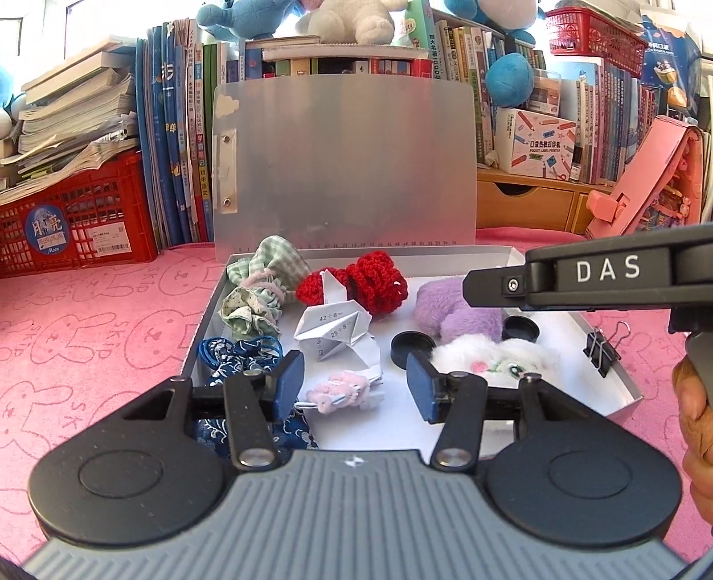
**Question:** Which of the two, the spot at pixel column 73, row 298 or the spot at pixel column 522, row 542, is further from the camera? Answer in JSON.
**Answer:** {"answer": "spot at pixel column 73, row 298"}

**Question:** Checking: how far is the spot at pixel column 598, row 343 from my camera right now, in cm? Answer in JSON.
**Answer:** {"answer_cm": 19.9}

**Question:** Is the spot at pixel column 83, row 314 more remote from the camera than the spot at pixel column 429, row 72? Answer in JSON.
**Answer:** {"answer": false}

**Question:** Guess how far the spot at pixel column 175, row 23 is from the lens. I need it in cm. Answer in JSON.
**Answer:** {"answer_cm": 24.8}

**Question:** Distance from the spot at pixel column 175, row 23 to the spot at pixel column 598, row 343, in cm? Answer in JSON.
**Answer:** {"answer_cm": 51.3}

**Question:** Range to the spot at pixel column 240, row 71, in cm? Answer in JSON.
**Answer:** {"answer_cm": 31.6}

